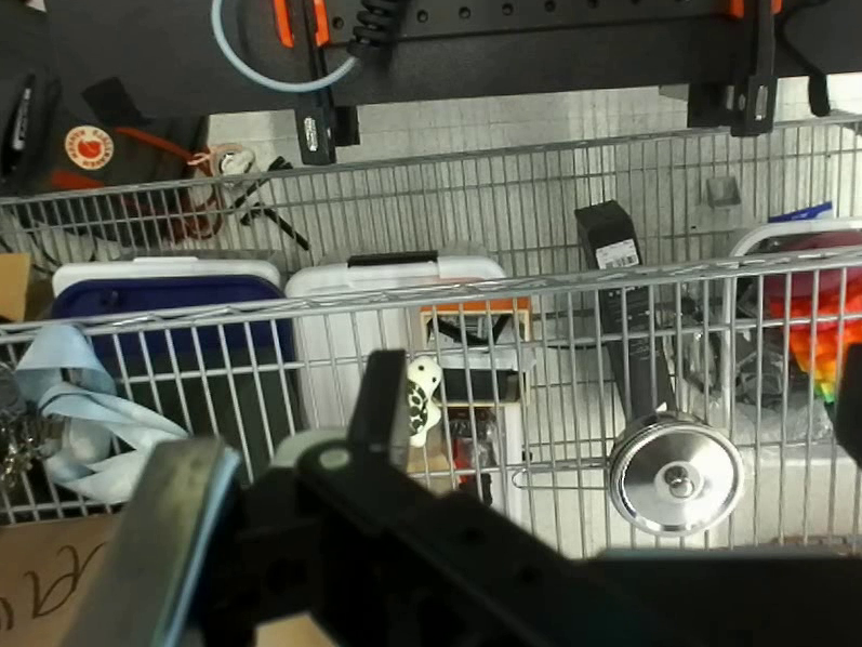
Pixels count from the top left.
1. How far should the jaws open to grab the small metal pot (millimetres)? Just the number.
111
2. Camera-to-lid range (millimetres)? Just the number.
614
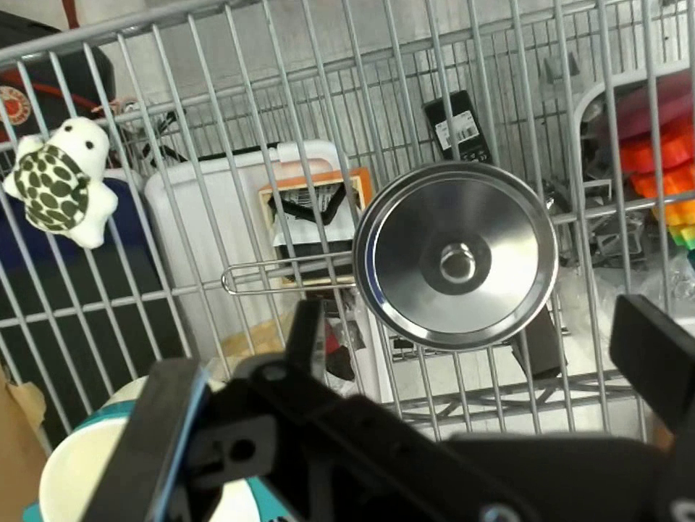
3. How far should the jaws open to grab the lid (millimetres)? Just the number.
108
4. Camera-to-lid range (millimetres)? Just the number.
277
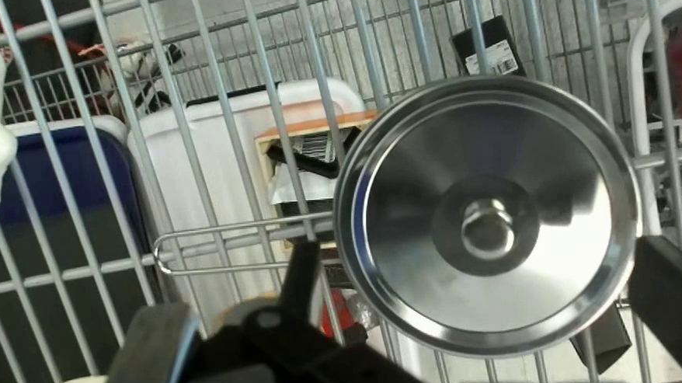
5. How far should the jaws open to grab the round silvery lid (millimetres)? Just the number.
110
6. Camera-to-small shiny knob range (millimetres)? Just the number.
208
